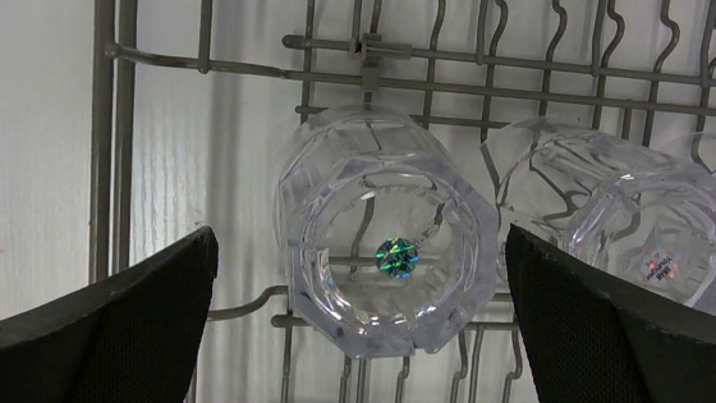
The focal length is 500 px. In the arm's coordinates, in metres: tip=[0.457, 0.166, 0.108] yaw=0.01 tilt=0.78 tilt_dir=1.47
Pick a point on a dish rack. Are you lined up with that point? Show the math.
Dish rack: at (627, 97)
Going straight down, the gripper lands at: (339, 195)
Error right in the picture ≈ 0.144 m
Error up in the picture ≈ 0.047 m
Picture right, in the arm's axes = (cos(yaw), sin(yaw)) = (cos(0.01), sin(0.01)) = (1.000, 0.010)
Picture up, in the arm's axes = (-sin(yaw), cos(yaw)) = (-0.010, 1.000)
Move = error right · picture right + error up · picture up = 0.144 · (1.000, 0.010) + 0.047 · (-0.010, 1.000) = (0.144, 0.048) m
Goal = tip + move = (0.457, 0.166) + (0.144, 0.048) = (0.601, 0.214) m
Distance to move = √(0.144² + 0.048²) = 0.152 m
Lined up (within 0.02 m)? 0.152 ≥ 0.02, so no
